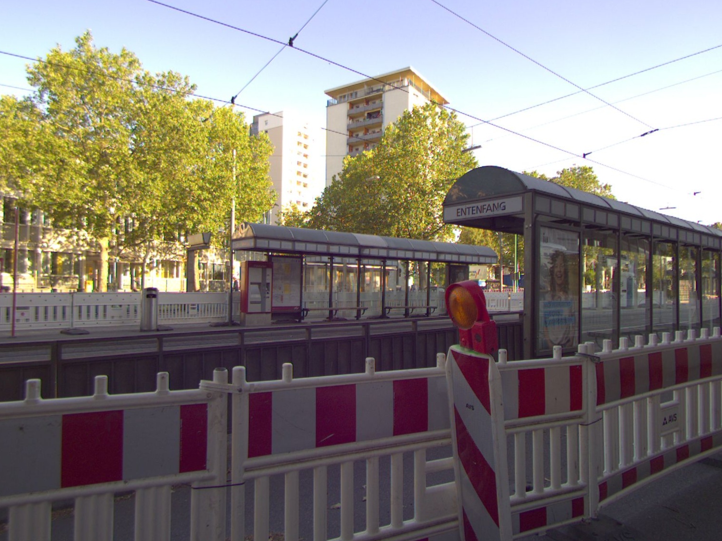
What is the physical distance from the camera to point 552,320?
727cm

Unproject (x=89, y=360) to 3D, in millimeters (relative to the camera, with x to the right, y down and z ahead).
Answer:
(-5010, 1594, 8386)

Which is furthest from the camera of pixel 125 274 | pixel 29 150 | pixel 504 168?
pixel 125 274

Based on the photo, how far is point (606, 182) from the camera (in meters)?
70.1

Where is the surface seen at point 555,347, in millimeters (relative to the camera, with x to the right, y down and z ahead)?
(2886, 1100, 7227)

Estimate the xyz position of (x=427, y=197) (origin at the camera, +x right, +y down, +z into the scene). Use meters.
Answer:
(6.29, -6.74, 45.85)

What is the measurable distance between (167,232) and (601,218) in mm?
38334

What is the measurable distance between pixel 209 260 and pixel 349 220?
17407mm

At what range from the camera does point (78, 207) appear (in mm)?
31524

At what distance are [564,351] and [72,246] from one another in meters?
41.6

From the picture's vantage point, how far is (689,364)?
151 inches

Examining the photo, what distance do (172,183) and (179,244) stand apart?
37.2 ft

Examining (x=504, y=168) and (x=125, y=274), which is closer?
(x=504, y=168)

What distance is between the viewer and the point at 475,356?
20.1ft

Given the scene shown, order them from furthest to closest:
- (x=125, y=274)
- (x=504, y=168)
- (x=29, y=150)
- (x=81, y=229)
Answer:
(x=125, y=274)
(x=81, y=229)
(x=29, y=150)
(x=504, y=168)

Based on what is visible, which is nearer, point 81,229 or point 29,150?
point 29,150

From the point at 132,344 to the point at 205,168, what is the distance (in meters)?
24.8

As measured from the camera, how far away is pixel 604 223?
8.54 m

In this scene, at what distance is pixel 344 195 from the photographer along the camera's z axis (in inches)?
2224

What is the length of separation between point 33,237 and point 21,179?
1390cm

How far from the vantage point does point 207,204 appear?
1283 inches

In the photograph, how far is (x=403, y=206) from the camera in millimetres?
43408

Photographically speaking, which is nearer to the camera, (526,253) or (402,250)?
(526,253)
